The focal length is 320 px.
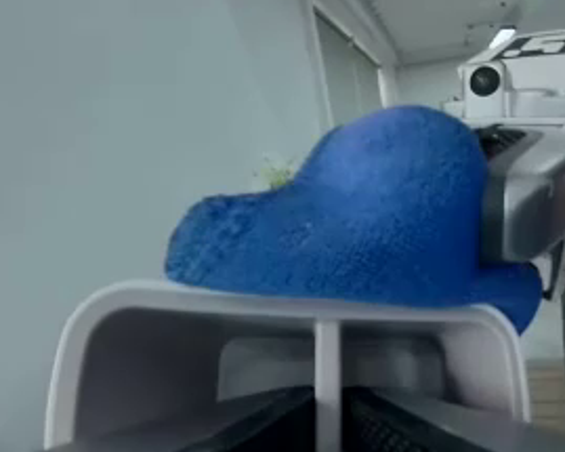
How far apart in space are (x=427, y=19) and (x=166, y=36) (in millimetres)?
3372

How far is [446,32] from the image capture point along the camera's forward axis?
3287mm

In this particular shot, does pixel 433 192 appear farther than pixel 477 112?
No

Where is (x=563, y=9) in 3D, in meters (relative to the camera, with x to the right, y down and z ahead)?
(2.954, -2.391, 2.249)

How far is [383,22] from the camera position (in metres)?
3.051

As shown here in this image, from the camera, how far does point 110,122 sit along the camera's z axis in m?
0.675

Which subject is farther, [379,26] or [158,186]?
[379,26]

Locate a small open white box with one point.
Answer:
(122, 333)

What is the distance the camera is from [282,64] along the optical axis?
1386mm

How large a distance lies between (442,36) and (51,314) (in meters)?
4.582

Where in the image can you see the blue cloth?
(366, 217)

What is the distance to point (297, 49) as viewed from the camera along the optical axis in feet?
4.994

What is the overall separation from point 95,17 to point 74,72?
0.153 metres

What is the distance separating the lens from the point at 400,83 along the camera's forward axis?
13.166ft

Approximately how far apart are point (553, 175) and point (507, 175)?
0.018 meters

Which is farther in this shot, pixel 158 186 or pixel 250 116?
pixel 250 116

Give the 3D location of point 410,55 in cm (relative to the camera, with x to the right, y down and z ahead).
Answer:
(172.3, -237.8, 386.2)

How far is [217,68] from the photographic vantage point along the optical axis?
0.992m

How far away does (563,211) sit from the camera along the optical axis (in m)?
0.080
